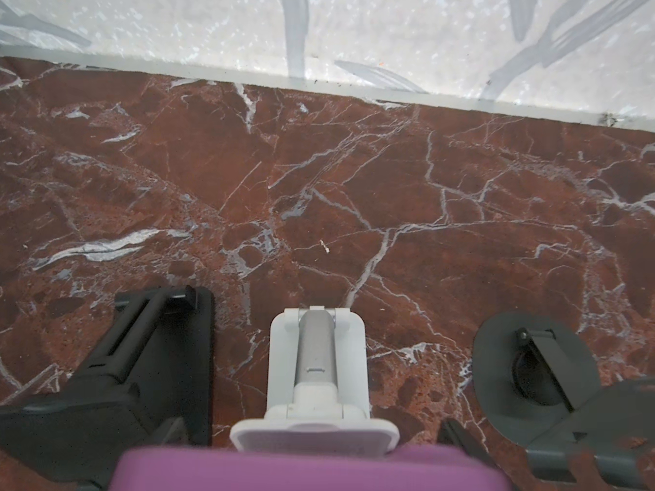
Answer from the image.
estimated depth of the spot at pixel (243, 383) (cm) = 21.9
estimated depth of the purple-cased phone seen at (312, 485) (cm) = 5.0
estimated depth of the white folding stand seen at (317, 366) (cm) = 16.6
estimated depth of the spot at pixel (115, 73) (cm) = 34.3
estimated depth of the spot at pixel (215, 367) (cm) = 22.3
estimated depth of the spot at pixel (97, 139) (cm) = 30.5
depth at the spot at pixel (606, 113) (cm) = 34.5
